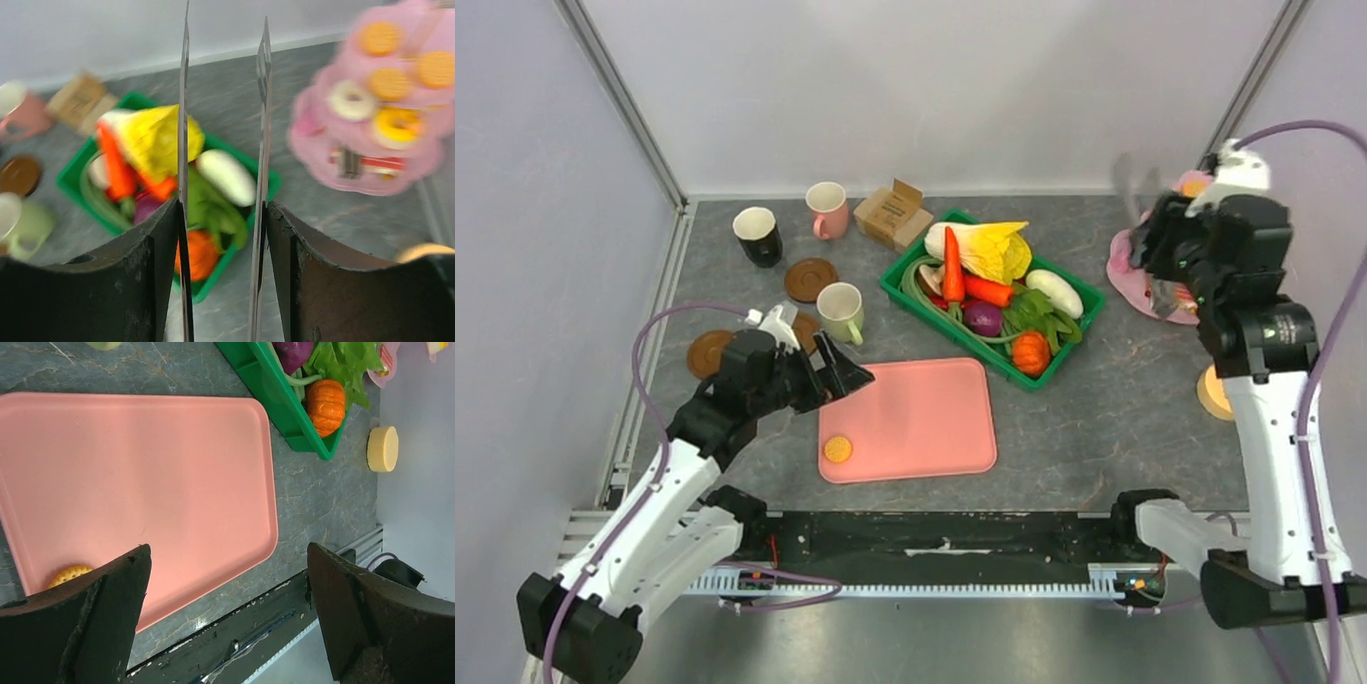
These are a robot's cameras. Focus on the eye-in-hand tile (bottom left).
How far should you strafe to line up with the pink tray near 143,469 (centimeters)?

Roughly 8.4cm left.

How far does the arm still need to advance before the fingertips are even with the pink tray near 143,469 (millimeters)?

Close to 128mm.

